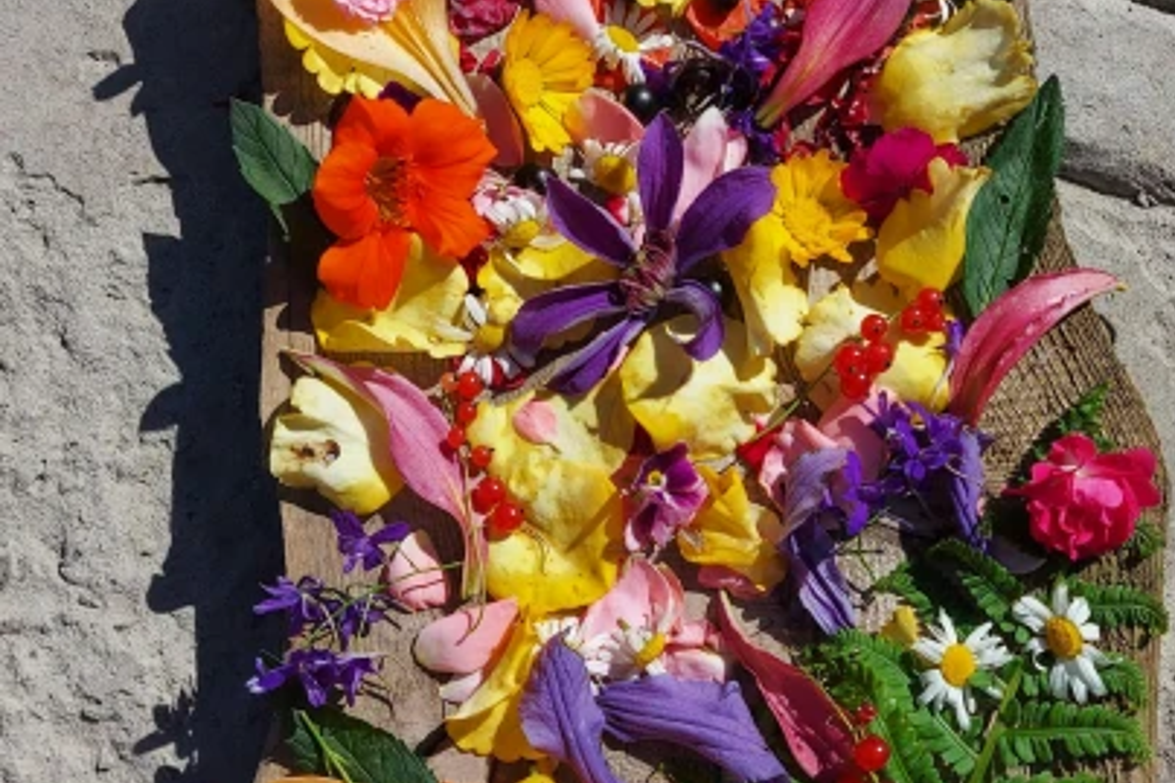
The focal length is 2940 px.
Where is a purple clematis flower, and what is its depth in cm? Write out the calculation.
Location: (641, 263)
Opposite edges: (533, 362), (740, 167)
Size in the image = √((740 - 533)² + (362 - 167)²) = 284 px
Real size ≈ 8.1 cm
Distance = focal length · real size / size in the image = 2940 · 8.1 / 284 = 83.9 cm
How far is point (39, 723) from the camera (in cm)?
90.2
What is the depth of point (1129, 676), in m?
0.854
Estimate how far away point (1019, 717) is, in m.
0.852
